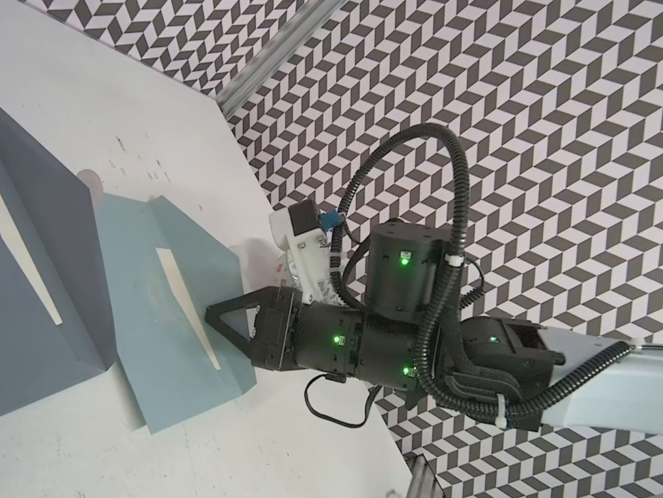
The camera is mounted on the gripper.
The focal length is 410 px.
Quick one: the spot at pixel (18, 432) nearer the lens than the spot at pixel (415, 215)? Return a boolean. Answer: True
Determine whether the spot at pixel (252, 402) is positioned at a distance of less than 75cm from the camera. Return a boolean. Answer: True
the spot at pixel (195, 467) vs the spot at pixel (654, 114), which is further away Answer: spot at pixel (654, 114)
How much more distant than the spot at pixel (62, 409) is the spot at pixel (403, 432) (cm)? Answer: 50.1
